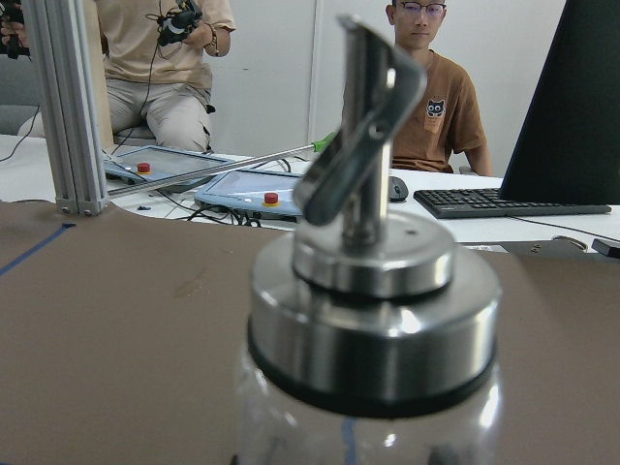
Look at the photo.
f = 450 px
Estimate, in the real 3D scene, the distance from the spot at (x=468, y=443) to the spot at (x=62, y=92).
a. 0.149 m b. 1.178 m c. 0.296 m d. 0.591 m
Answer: d
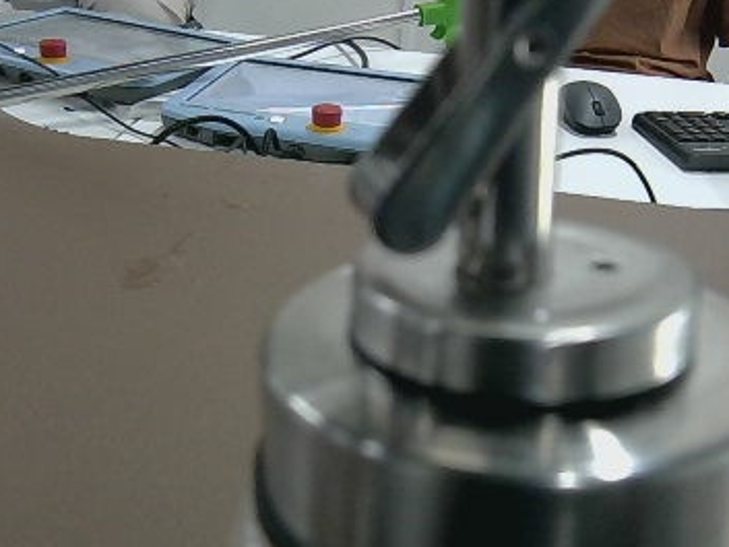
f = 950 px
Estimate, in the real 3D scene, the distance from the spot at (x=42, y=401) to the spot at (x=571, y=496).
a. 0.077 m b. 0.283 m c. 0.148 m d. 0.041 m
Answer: b
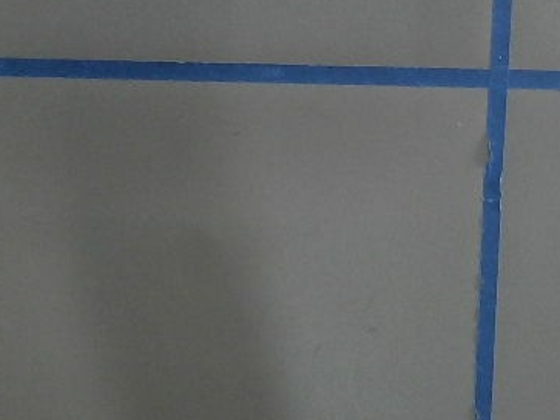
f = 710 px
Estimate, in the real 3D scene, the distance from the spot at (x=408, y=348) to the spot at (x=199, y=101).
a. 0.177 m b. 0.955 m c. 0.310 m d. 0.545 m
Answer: a
